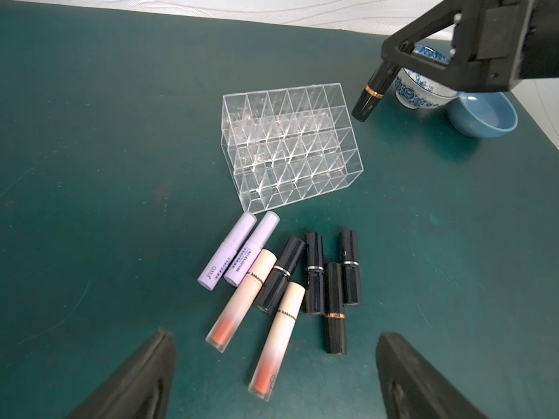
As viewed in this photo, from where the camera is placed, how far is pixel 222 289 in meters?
0.25

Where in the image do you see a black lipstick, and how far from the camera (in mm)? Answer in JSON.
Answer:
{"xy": [372, 91], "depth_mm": 244}

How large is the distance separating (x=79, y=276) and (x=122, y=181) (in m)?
0.09

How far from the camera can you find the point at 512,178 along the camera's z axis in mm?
431

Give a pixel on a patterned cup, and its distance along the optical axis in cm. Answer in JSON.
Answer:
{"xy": [415, 91], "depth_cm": 38.8}

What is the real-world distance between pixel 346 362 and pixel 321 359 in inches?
1.04

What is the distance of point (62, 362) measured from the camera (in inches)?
7.88

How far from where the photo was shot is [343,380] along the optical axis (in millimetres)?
248

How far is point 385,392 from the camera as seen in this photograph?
0.09m

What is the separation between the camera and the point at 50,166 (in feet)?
0.83

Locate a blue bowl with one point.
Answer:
(484,115)

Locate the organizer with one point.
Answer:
(291, 152)

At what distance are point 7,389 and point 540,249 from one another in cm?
60.6

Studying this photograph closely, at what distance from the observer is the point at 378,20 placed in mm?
514

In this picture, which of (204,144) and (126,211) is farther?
(204,144)

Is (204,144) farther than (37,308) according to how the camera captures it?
Yes

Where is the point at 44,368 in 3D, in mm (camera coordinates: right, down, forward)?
(-176, 111, 196)

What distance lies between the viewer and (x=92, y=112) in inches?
11.31

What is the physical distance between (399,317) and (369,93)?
221 mm

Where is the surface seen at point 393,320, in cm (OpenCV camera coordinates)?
(12.1, 11.0, 28.3)
